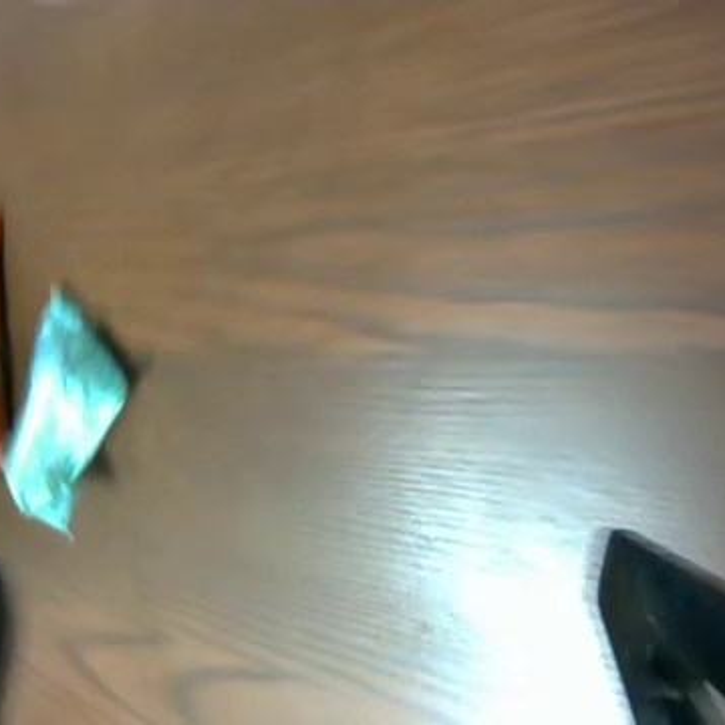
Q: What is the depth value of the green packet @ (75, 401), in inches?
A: 13.6 inches.
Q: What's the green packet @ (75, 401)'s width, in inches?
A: 2.0 inches.
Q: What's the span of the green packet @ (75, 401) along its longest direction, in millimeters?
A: 115 millimeters.
